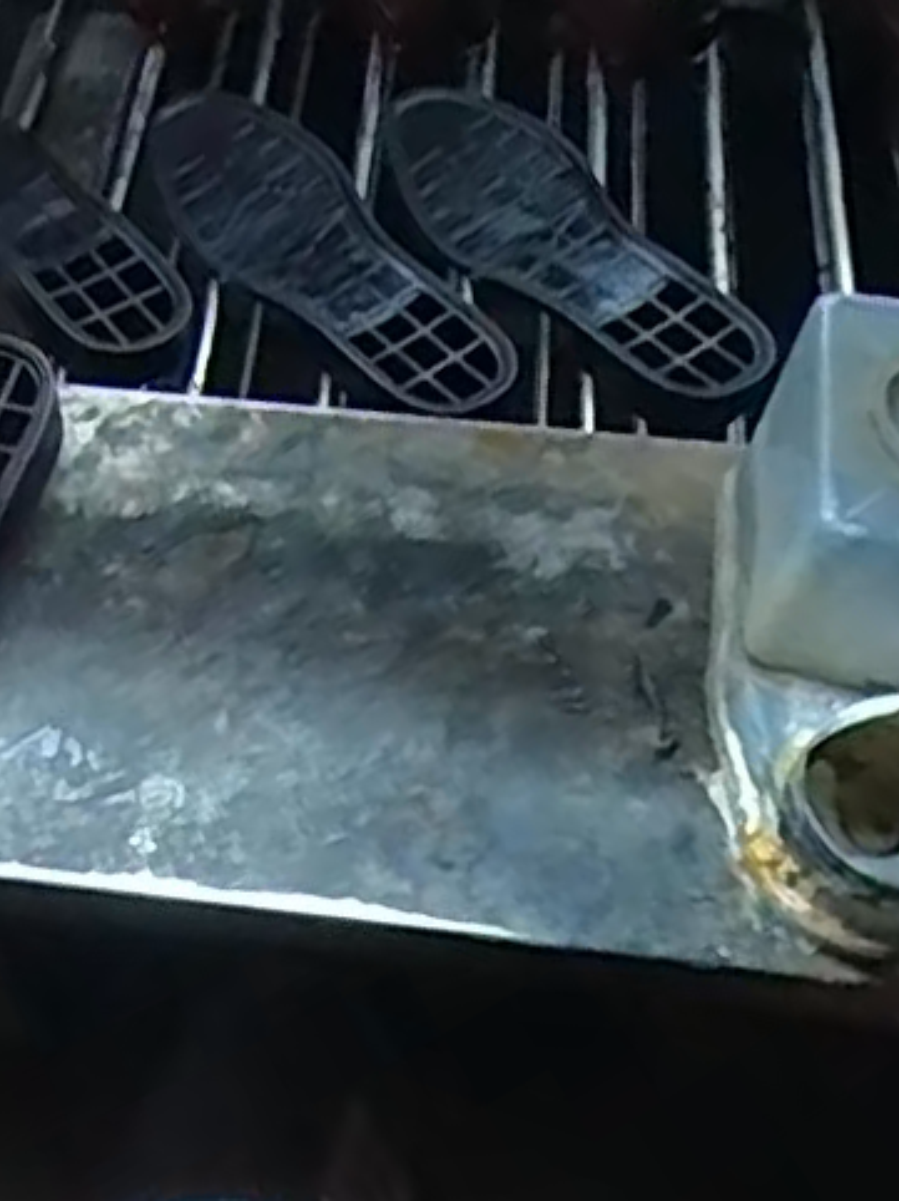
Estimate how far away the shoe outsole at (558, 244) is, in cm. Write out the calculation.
Opposite edges: (405, 94), (729, 397)
Physical size ≈ 23.1 cm
Size in the image = sqrt((729 - 405)^2 + (397 - 94)^2) = 444 px
Focal length ≈ 1390 px
Distance = focal length * physical size / size in the image = 1390 * 23.1 / 444 = 72.3 cm
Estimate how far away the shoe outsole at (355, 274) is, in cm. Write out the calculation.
Opposite edges: (170, 104), (474, 411)
Physical size ≈ 21.6 cm
Size in the image = sqrt((474 - 170)^2 + (411 - 104)^2) = 432 px
Distance = focal length * physical size / size in the image = 1390 * 21.6 / 432 = 69.5 cm
